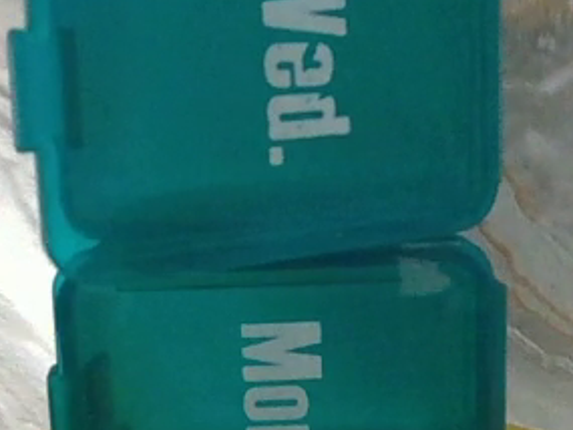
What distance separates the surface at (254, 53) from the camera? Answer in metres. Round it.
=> Around 0.06 metres
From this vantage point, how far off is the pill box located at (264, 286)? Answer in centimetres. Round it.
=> Around 7 centimetres
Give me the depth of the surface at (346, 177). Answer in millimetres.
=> Around 65 millimetres
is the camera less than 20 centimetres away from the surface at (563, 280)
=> Yes
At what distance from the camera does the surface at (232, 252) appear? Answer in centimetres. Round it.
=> Around 7 centimetres
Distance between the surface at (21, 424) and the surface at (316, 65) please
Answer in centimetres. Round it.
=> Around 11 centimetres
